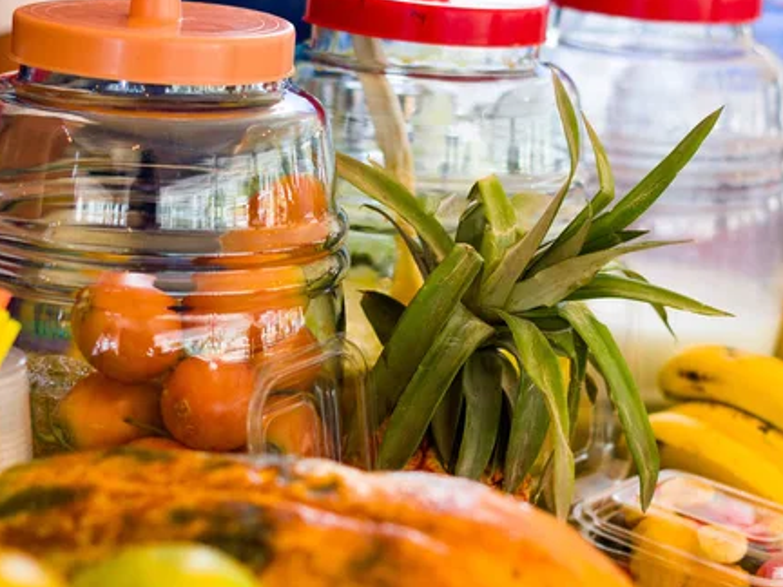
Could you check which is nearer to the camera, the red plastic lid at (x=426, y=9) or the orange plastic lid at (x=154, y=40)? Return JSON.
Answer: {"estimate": "orange plastic lid"}
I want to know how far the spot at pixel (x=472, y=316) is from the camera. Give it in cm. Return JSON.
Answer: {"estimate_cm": 122.7}
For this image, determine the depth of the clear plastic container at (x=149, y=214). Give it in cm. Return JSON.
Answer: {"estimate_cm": 114.8}
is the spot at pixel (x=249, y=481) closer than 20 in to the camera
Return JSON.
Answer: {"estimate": false}
